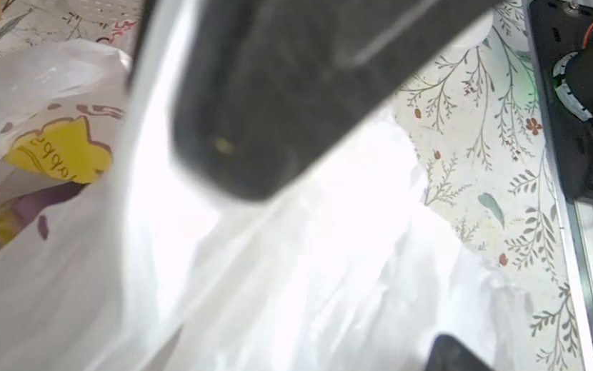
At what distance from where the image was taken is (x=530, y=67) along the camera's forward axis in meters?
0.507

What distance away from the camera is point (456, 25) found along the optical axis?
0.053 meters

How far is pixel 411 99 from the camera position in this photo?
17.89 inches

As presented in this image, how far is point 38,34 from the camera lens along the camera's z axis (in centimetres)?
36.2

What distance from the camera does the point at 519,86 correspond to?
495mm

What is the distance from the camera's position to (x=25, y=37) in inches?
14.08

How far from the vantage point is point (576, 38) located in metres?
0.525

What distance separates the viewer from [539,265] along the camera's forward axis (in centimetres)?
44.3

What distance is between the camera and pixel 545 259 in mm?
446
